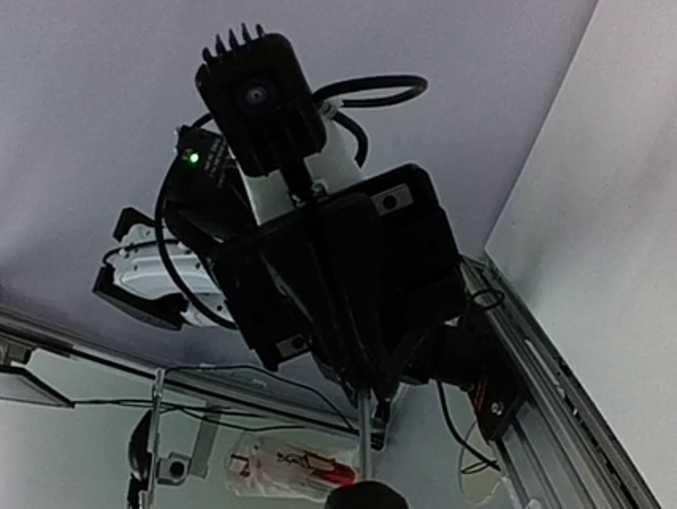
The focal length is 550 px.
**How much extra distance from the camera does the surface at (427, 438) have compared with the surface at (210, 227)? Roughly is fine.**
Close to 38 cm.

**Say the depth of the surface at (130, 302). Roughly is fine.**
Close to 52 cm.

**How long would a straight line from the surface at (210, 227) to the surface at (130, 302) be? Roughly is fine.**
About 27 cm.

